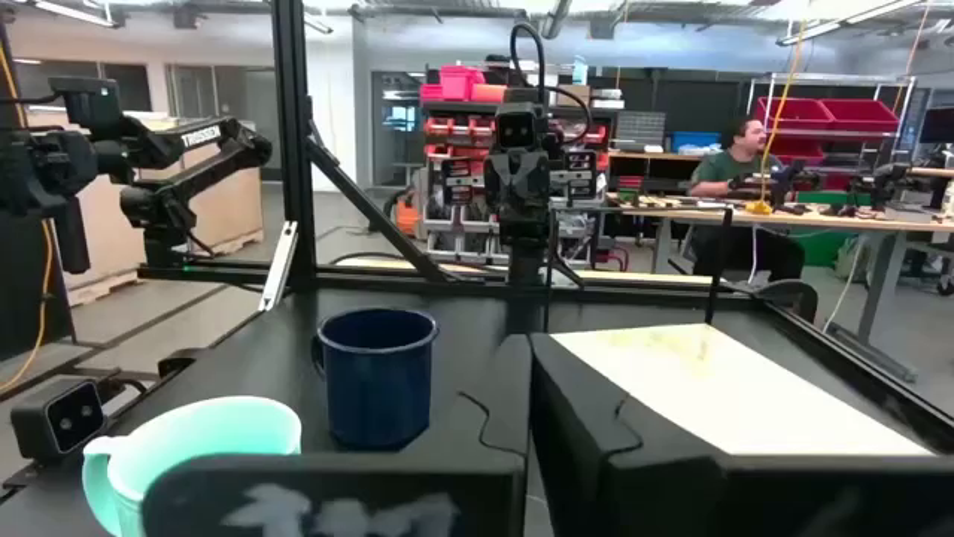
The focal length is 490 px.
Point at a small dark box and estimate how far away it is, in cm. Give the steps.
Pixel: (57, 418)
Edges: (43, 389), (73, 449)
Apparent size = √((73 − 43)² + (449 − 389)²) = 67 px
Actual size ≈ 5.0 cm
Distance from the camera = focal length × actual size ÷ apparent size = 490 × 5.0 ÷ 67 = 36.6 cm
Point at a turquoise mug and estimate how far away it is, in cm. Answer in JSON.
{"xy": [243, 424], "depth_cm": 28.0}
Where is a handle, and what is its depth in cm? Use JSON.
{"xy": [100, 448], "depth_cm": 25.5}
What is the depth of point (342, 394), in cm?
38.0
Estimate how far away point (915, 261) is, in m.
3.429
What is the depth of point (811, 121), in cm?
332.5
